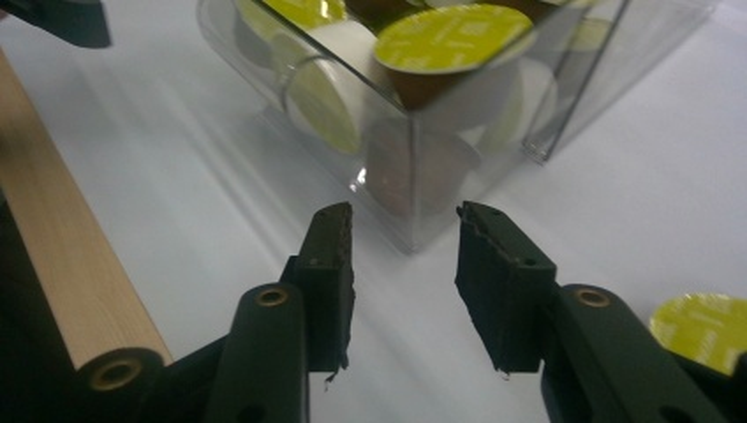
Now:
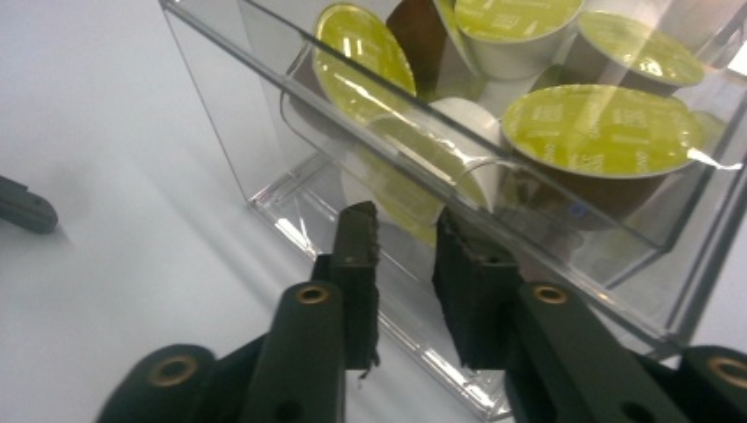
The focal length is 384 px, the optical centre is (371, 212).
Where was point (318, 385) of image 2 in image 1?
on the gripper
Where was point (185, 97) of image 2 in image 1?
out of view
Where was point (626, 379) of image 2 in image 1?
on the gripper
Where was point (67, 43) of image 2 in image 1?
out of view
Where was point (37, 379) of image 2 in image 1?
[231, 131]
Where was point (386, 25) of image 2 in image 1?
out of view
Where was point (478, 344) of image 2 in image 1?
on the gripper
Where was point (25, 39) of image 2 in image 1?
out of view
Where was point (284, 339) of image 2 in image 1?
on the gripper
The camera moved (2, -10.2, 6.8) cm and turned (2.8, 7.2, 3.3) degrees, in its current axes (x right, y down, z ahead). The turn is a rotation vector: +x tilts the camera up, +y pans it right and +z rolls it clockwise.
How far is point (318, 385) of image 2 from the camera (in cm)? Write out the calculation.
Same point in image 1: it moves with the camera, so can't triangulate
Depth by eye ≈ 5.1 cm
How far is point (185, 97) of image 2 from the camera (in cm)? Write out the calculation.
Same point in image 1: out of view, so can't triangulate
Depth by eye ≈ 25.6 cm
